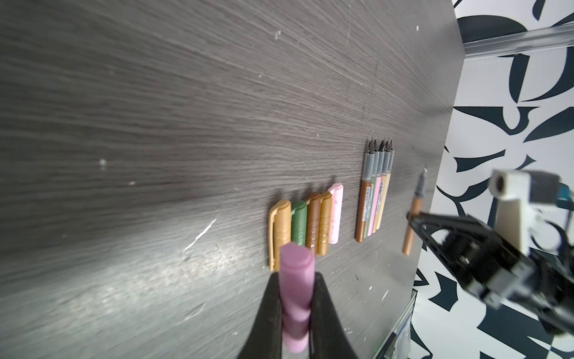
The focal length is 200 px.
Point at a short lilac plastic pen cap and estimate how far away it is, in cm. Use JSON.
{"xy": [297, 264], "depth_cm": 6.8}
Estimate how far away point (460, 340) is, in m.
0.621
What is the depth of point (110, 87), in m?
0.080
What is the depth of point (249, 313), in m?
0.157
